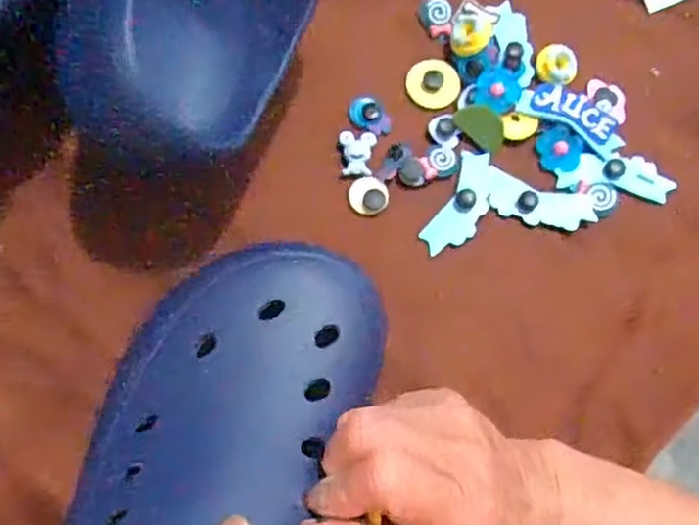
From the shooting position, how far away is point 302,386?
11.79 inches

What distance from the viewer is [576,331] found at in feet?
1.221

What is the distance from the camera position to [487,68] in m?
0.396

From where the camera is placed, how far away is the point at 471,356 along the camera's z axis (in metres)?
0.367

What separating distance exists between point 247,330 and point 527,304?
6.00 inches

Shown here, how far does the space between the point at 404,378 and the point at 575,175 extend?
14.5 centimetres

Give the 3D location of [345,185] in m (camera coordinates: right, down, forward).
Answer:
(-0.002, -0.041, 0.390)

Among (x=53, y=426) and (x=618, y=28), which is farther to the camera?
(x=618, y=28)

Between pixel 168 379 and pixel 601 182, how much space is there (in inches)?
9.66

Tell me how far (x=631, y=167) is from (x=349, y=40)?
173 millimetres

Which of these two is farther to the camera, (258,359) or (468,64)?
(468,64)

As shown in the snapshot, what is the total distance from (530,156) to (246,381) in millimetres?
203

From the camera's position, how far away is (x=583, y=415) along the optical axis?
357 mm

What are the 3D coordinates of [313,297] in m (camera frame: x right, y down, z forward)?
(-0.016, 0.015, 0.316)

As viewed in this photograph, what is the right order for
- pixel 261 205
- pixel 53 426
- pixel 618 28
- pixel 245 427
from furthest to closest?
pixel 618 28 → pixel 261 205 → pixel 53 426 → pixel 245 427

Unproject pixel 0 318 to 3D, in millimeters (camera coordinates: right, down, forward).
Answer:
(-175, 28, 363)

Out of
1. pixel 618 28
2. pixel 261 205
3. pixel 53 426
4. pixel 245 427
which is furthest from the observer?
pixel 618 28

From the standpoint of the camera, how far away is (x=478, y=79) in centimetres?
40.0

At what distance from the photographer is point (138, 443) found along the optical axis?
291 mm

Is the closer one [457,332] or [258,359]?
[258,359]

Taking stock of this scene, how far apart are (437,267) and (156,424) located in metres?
0.163

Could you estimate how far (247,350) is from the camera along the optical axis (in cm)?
30.5

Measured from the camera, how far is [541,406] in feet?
1.177
